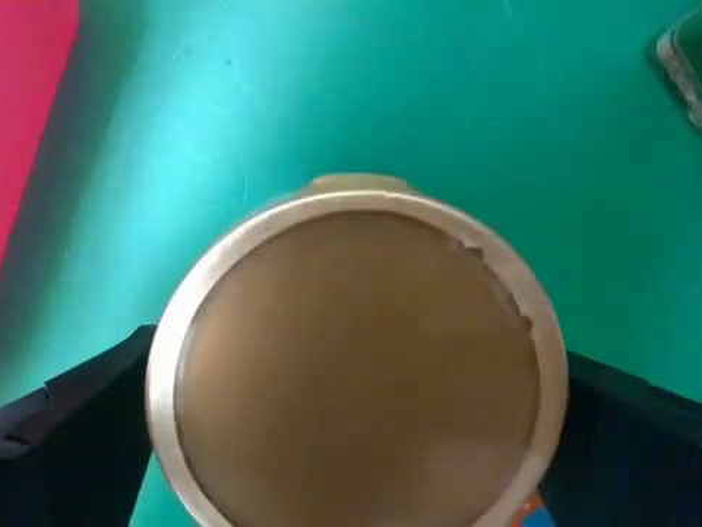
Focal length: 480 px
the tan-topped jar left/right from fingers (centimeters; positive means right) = 0.2
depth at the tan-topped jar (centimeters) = 7.5
